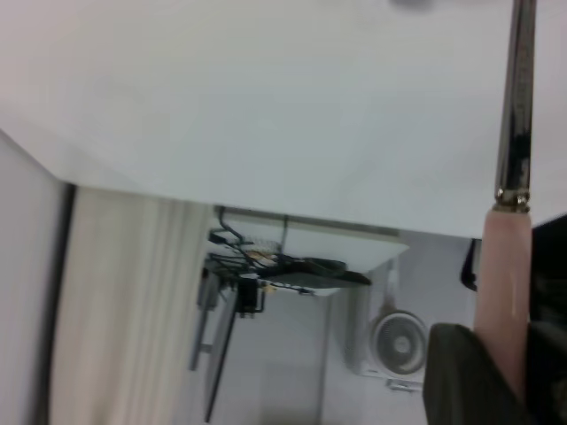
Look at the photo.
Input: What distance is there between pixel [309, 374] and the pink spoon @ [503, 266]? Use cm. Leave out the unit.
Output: 292.5
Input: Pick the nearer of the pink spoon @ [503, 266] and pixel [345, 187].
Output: pink spoon @ [503, 266]
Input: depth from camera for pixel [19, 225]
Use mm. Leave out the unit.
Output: 660
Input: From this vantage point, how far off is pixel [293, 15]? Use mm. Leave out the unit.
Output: 319
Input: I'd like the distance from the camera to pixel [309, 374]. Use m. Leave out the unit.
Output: 2.916
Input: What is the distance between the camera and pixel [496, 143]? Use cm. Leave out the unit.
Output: 45.2
